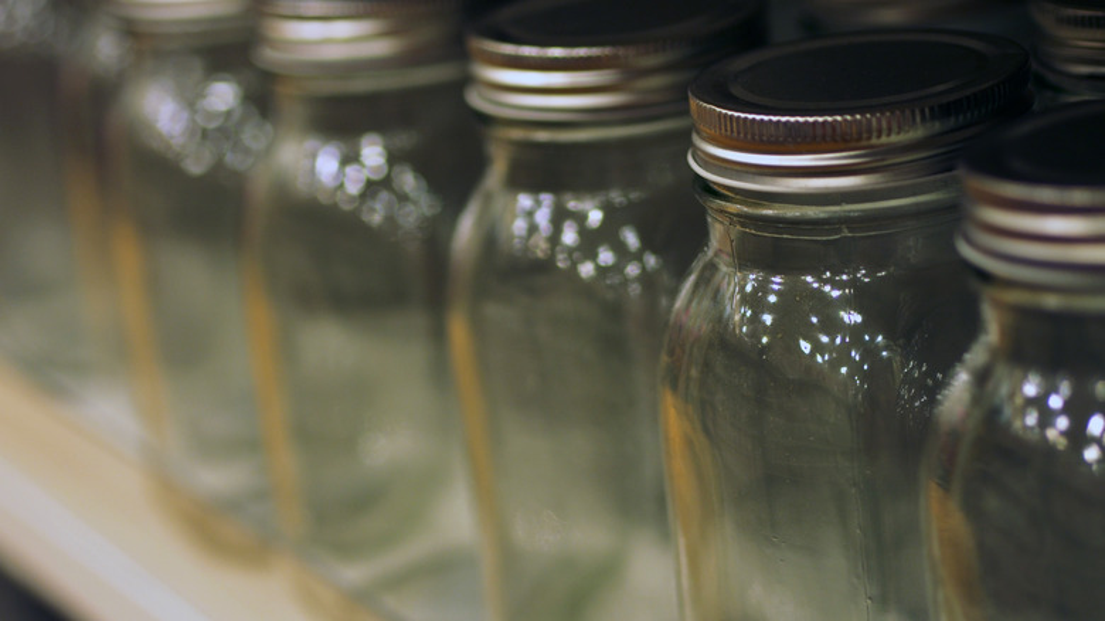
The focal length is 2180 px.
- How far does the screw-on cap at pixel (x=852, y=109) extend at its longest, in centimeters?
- close to 7.0 centimeters
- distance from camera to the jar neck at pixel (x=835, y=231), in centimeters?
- It's roughly 46.8 centimeters from the lens.
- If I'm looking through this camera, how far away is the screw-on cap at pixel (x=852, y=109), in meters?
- I'd estimate 0.442 meters.
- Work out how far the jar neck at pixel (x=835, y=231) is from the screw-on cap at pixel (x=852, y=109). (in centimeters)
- I'd say 3.5 centimeters.
